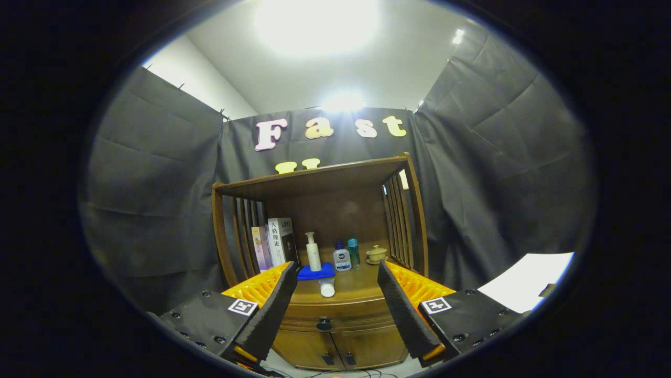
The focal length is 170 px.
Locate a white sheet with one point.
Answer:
[529,281]

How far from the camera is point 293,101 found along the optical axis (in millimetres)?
2245

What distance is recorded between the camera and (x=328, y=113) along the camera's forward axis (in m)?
1.344

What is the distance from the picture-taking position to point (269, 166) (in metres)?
1.165

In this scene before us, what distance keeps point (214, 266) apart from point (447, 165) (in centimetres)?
174.2

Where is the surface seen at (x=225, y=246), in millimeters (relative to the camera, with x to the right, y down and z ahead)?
(-336, 169, 401)

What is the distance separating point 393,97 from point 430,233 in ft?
7.160

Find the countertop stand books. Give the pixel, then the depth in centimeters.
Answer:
(275, 242), 52.7 centimeters

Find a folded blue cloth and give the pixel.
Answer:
(310, 274)

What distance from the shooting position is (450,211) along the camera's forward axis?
3.223 ft

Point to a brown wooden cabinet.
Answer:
(335, 336)

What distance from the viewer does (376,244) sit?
0.704 meters

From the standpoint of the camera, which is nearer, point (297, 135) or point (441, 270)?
point (441, 270)

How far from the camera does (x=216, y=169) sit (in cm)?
104.8

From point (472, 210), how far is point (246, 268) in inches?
47.74

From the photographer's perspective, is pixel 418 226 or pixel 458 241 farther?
pixel 458 241

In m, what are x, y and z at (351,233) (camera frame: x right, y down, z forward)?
(0.050, 0.183, 0.720)

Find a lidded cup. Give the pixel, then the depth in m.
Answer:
(376, 254), 0.606 m

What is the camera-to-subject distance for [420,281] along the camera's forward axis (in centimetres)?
9.9

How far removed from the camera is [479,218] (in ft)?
2.520

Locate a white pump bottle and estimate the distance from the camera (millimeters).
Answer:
(313, 252), 610 millimeters

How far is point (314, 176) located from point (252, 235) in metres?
0.323

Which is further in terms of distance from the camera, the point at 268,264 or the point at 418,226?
the point at 268,264
